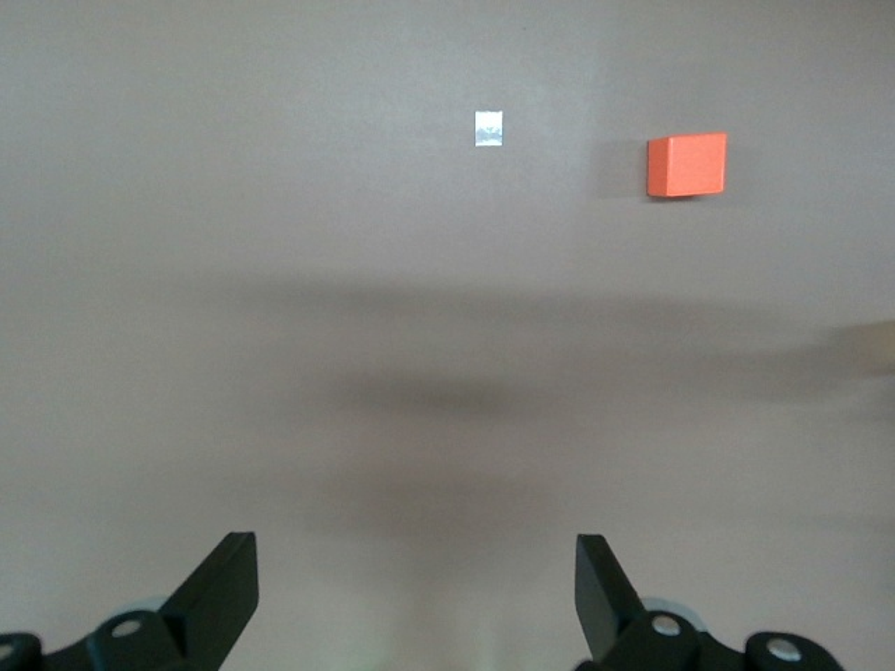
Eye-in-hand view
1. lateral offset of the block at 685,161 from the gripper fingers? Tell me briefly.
Maybe 20.6 cm to the right.
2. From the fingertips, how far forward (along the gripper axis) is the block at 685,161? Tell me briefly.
Around 30.5 cm to go.
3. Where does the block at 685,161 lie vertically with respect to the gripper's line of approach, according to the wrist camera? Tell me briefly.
Should be 18.7 cm up.
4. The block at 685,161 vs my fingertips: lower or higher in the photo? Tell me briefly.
In the photo, the block at 685,161 appears higher than the fingertips.
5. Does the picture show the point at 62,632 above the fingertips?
No.
